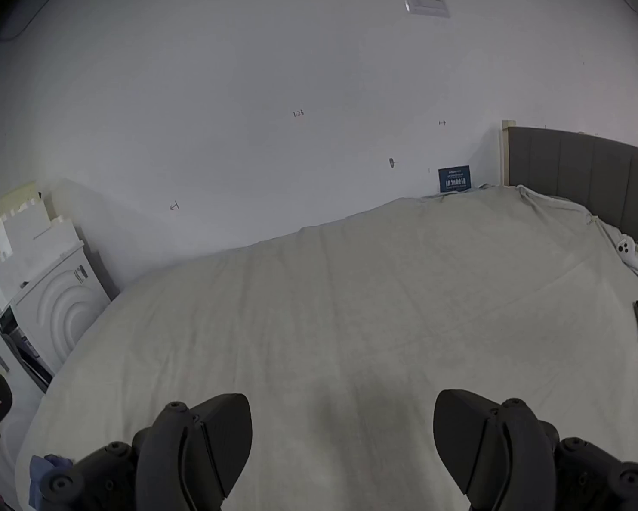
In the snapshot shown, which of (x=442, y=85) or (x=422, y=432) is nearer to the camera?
(x=422, y=432)

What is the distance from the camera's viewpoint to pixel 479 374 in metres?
0.255

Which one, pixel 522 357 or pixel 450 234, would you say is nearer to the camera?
pixel 522 357

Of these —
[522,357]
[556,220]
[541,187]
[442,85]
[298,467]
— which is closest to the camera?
[298,467]

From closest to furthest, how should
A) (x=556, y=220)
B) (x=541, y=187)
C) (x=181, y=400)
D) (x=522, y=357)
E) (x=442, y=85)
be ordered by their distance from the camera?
(x=522, y=357)
(x=181, y=400)
(x=556, y=220)
(x=541, y=187)
(x=442, y=85)

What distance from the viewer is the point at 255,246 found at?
95.1 centimetres

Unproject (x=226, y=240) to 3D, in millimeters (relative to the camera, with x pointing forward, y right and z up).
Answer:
(1065, -420, 75)

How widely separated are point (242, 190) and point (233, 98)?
38.8 centimetres

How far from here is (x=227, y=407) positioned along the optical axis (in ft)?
0.287

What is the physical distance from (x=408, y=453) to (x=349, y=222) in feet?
2.572

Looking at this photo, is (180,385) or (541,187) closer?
(180,385)

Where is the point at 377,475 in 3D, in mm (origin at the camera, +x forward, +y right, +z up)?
(186, 58, -236)

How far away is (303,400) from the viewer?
30.1 cm

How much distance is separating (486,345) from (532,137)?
95.2 cm

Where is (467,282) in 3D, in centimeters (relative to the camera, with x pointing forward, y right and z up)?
(42.0, 29.0, -4.8)

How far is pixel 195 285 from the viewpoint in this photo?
754 millimetres

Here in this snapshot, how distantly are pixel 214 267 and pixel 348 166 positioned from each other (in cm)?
65.6

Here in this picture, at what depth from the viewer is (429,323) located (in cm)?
36.3

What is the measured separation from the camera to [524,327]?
28.5 centimetres

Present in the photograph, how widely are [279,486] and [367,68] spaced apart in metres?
1.214

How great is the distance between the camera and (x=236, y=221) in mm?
1037

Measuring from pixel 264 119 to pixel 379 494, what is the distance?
1096 mm

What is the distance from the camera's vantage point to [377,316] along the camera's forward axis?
415 mm
